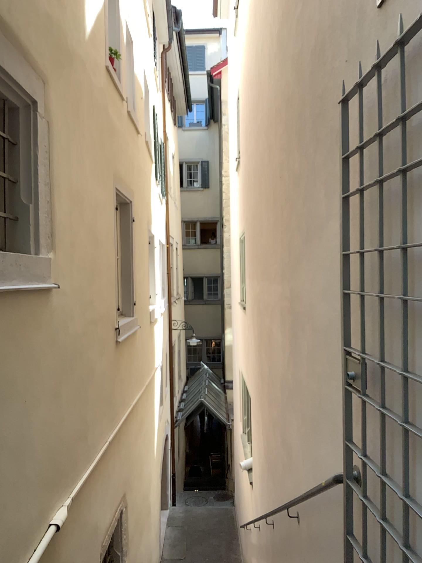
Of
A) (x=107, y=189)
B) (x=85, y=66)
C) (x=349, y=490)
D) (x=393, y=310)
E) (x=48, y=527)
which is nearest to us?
(x=393, y=310)

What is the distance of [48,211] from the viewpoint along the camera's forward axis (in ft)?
9.98

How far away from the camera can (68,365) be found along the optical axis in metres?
3.39

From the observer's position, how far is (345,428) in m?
1.91

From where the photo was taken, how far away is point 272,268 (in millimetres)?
4219

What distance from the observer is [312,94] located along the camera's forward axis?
271cm

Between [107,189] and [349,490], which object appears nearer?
[349,490]

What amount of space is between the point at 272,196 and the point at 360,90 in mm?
2595

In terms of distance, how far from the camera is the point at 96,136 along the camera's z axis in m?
4.30

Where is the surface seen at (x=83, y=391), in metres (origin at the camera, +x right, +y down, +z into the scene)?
(-1.03, 0.89, 3.81)

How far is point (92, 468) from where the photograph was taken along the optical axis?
4.04 metres

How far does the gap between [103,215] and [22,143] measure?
1722 millimetres

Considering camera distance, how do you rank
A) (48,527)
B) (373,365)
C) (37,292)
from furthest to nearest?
(48,527), (37,292), (373,365)

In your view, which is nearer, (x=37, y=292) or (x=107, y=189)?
(x=37, y=292)

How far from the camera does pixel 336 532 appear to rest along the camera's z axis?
2.57 meters

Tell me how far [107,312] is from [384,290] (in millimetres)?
3548

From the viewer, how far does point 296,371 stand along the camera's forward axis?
3.35m

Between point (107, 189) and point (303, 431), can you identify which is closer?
point (303, 431)

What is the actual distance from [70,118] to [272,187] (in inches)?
70.6

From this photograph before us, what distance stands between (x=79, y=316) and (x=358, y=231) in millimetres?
2515

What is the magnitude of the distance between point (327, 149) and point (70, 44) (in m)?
2.28

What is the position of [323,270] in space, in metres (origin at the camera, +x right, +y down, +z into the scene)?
(0.58, -0.05, 2.47)

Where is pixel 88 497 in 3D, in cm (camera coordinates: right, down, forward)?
(-101, 177, 388)
